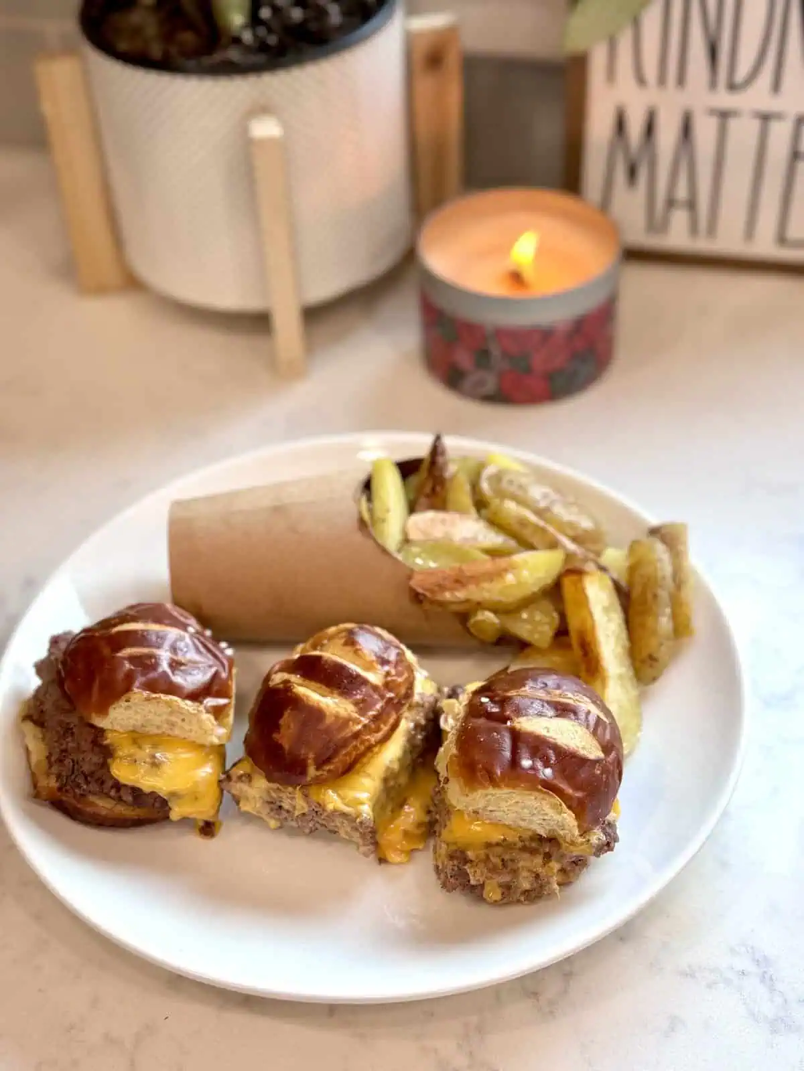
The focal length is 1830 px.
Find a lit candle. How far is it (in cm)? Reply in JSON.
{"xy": [519, 292], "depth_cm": 74.3}
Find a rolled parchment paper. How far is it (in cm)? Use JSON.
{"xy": [295, 565], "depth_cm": 65.5}
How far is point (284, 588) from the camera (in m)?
0.654
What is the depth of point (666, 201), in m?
0.814
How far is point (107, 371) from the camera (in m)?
0.810
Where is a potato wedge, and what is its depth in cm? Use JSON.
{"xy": [604, 647], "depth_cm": 61.9}
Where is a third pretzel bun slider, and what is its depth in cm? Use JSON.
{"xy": [524, 785], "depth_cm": 55.6}
